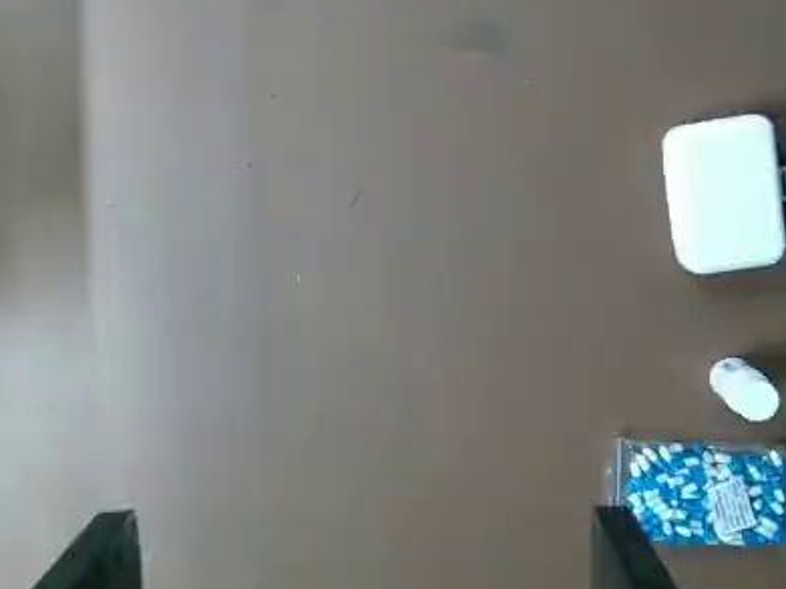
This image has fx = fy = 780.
The breadth of the white bottle is about 3.4 centimetres.
Physically, the white bottle is about 5.7 centimetres in length.
